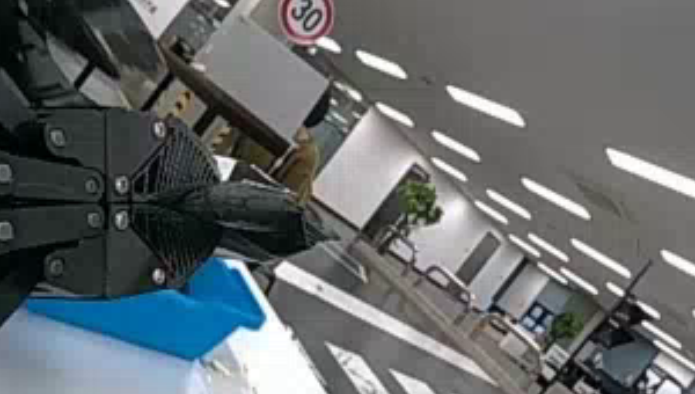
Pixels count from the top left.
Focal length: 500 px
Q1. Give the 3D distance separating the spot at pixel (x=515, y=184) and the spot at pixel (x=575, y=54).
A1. 12.1 ft.

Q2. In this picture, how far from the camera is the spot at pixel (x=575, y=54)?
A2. 11.9 ft.

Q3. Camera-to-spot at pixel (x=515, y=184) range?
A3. 23.4 ft.

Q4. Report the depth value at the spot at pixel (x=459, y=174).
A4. 24.8 ft.

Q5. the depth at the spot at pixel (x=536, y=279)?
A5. 25.8 ft.

